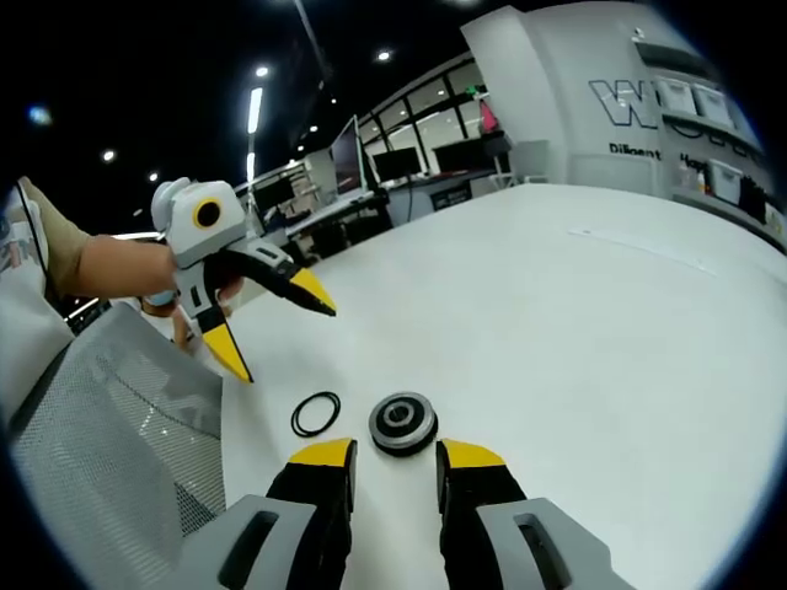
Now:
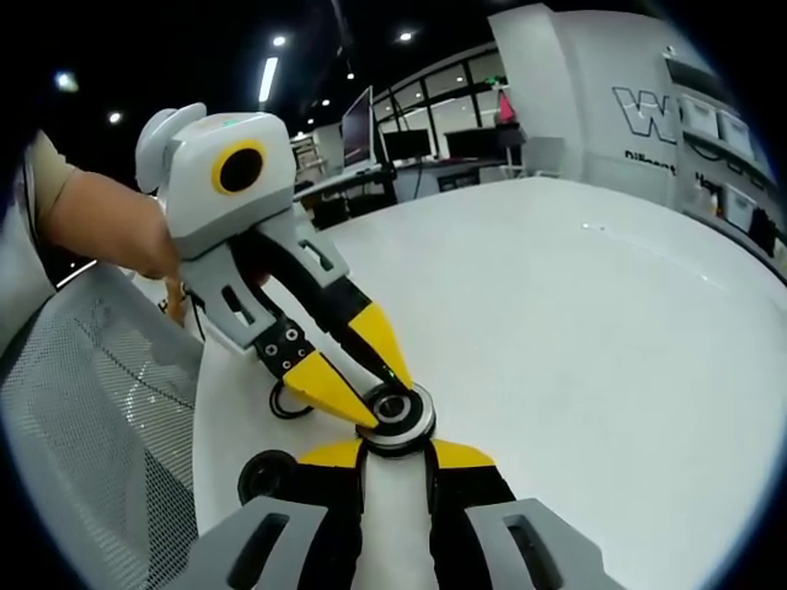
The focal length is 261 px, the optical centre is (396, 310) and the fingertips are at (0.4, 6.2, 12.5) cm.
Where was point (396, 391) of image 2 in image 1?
[401, 399]
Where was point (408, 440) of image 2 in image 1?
[416, 441]
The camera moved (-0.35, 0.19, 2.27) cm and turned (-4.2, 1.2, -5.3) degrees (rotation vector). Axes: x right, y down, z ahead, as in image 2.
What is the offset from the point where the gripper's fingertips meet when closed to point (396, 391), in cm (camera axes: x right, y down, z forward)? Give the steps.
Match in image 1: (401, 399)
Lens distortion: too large to triangulate
Estimated depth ≈ 13.4 cm
Right of the camera = (x - centre x) * depth / focal length = (396 - 396) * 13.4 / 261 = 0.0 cm
Down from the camera = (y - centre y) * depth / focal length = (391 - 310) * 13.4 / 261 = 4.2 cm
Offset = (right, down, depth) - fingertips = (0.0, 4.2, 13.4) - (0.4, 6.2, 12.5) = (-0.4, -2.0, 0.9) cm
Would closing now pinch that exact spot? no
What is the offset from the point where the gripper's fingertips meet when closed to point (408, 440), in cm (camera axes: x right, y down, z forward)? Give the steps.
Match in image 1: (416, 441)
Lens distortion: too large to triangulate
Estimated depth ≈ 11.4 cm
Right of the camera ≈ 0.5 cm
Down from the camera ≈ 6.2 cm
Offset = (right, down, depth) - fingertips = (0.5, 6.2, 11.4) - (0.4, 6.2, 12.5) = (0.1, 0.0, -1.1) cm
Would closing now pinch that exact spot? yes
